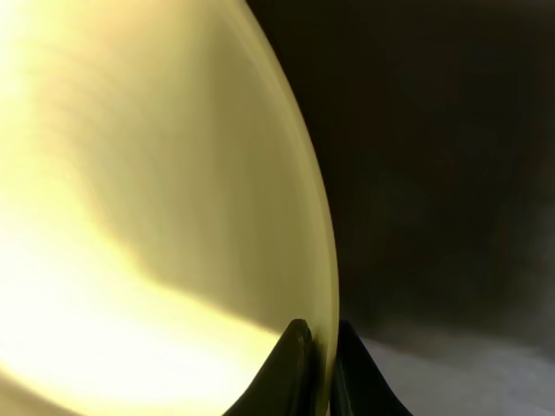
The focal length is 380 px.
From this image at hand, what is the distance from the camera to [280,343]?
0.079 metres

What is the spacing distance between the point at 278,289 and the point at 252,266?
1.0cm

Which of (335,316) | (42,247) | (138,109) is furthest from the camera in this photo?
(42,247)

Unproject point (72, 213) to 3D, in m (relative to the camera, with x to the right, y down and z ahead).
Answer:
(-0.070, 0.002, 0.136)

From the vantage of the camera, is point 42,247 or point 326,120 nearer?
point 326,120

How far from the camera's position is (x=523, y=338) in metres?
0.078

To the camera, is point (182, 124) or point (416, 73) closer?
point (416, 73)

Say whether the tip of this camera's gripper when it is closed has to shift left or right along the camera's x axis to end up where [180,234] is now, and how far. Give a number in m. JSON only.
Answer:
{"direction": "left", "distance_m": 0.039}

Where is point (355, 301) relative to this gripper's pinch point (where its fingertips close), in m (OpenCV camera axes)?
(0.012, -0.009, 0.004)

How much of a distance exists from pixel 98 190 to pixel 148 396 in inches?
2.88

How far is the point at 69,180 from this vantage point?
13.3cm

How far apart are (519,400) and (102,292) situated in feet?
0.434

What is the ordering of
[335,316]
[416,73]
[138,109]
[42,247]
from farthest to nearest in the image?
[42,247], [138,109], [335,316], [416,73]

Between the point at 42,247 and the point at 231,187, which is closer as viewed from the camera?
the point at 231,187

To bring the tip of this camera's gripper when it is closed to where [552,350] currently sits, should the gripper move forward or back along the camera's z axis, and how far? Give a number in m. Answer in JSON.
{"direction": "back", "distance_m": 0.019}

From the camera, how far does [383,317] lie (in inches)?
3.78

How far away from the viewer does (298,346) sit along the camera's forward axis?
0.254 feet

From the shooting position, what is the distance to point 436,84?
2.71 inches

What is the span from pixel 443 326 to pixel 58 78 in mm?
132

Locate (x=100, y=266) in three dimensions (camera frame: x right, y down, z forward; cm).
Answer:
(-6.1, 2.0, 13.7)

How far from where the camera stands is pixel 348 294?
0.325 ft

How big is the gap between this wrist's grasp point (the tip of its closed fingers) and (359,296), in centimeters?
1.7

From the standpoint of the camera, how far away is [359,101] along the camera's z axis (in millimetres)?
78

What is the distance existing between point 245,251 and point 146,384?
0.065m

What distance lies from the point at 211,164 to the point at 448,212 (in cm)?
6.5

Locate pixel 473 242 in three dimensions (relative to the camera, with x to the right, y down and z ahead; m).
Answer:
(0.042, 0.007, 0.076)

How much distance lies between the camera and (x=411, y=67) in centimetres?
7.0
